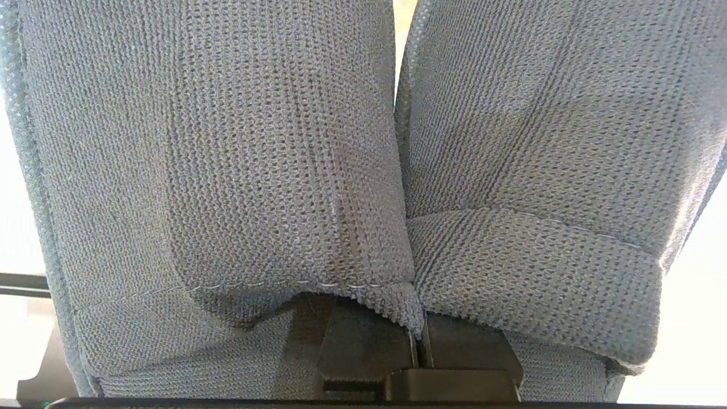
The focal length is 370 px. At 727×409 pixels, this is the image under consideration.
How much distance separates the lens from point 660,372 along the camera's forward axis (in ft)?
1.875

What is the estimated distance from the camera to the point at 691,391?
0.571 metres

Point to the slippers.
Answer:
(284, 171)

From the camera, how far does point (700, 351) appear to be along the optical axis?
57.1cm
